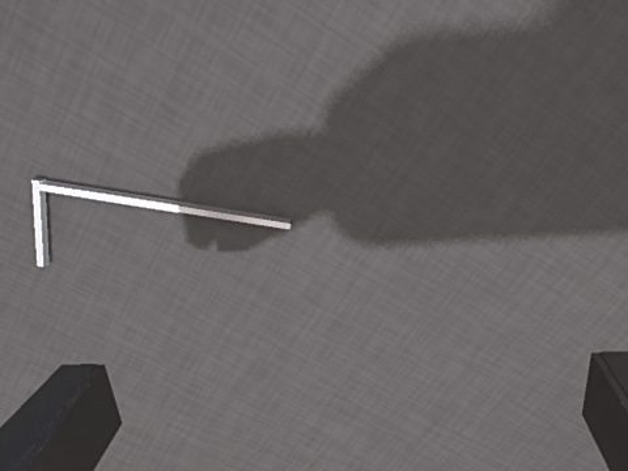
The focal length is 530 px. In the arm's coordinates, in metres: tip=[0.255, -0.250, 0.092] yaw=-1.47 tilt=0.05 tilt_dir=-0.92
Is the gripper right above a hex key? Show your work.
Hex key: pixel (131, 200)
Where the gripper would land: (349, 253)
Error right in the image ≈ -0.069 m
Error up in the image ≈ 0.024 m
Image right, in the arm's axes = (cos(yaw), sin(yaw)) = (cos(-1.47), sin(-1.47)) = (0.101, -0.995)
Image up, in the arm's axes = (-sin(yaw), cos(yaw)) = (0.995, 0.101)
Move = error right * image right + error up * image up = -0.069 * (0.101, -0.995) + 0.024 * (0.995, 0.101) = (0.017, 0.071) m
Goal = tip + move = (0.255, -0.250) + (0.017, 0.071) = (0.272, -0.179) m
Length of the move = sqrt(0.017^2 + 0.071^2) = 0.073 m
Lined up (within 0.02 m)? 0.073 >= 0.02, so no
